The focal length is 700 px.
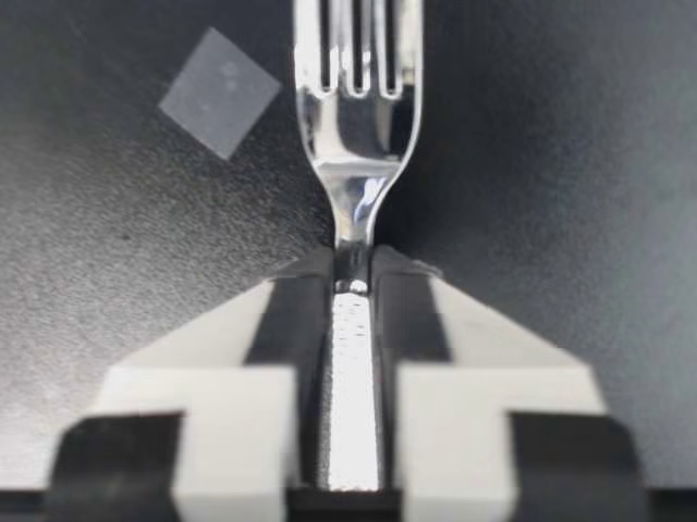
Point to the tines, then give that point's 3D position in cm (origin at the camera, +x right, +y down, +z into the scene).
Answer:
[335, 44], at (-0.2, -4.1, 12.6)

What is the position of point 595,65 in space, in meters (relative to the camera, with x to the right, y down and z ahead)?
(0.050, -0.041, 0.139)

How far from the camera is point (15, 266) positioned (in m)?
0.17

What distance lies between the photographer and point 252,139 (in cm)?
15.2

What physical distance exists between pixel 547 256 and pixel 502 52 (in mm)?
47

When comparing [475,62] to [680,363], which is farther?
[680,363]

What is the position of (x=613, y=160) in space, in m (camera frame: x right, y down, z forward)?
(0.057, -0.023, 0.147)

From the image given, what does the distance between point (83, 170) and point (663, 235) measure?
13.2cm

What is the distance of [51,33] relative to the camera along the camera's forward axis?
5.77 inches

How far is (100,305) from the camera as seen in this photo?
0.17 meters

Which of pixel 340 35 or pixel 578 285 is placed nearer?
pixel 340 35

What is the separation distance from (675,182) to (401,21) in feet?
0.23

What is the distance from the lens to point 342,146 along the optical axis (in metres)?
0.13

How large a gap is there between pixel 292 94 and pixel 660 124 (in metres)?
0.08

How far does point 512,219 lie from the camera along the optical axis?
0.508ft

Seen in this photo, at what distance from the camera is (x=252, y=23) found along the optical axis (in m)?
0.14

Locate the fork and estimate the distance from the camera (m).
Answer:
(354,121), 0.130 m

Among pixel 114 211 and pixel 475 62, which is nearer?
pixel 475 62

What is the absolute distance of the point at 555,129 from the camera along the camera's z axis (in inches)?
5.74
